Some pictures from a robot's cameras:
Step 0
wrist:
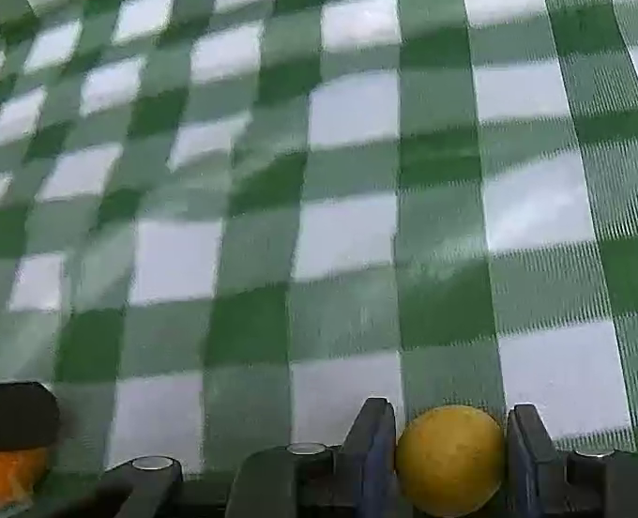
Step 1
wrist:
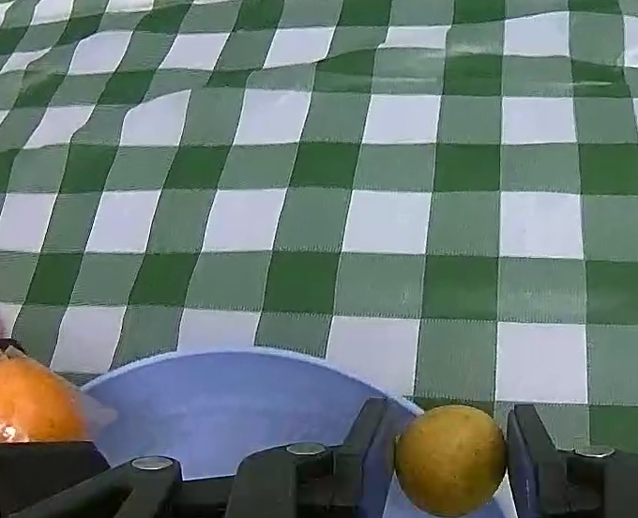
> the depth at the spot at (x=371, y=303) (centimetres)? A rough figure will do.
~26 centimeters
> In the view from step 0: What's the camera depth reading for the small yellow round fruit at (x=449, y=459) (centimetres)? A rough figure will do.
~13 centimeters
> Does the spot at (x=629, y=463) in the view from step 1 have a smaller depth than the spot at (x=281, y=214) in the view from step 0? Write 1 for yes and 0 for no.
1
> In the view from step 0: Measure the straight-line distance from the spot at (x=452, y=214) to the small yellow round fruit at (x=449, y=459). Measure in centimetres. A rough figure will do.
~11 centimeters
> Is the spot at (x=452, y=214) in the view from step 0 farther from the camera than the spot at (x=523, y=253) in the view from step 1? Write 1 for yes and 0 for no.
0
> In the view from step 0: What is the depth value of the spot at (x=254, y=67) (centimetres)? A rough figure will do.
~29 centimeters
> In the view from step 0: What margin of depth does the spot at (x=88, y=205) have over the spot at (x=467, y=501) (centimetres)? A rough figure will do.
~14 centimeters
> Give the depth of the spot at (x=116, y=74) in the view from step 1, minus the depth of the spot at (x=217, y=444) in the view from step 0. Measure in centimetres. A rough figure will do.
17 centimeters
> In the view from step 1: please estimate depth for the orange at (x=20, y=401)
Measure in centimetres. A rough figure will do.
~16 centimeters
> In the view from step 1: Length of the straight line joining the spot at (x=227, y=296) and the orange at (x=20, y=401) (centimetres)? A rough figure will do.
~12 centimeters
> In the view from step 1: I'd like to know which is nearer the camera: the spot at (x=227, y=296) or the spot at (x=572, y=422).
the spot at (x=572, y=422)
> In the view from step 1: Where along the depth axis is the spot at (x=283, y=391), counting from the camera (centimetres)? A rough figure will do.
~23 centimeters
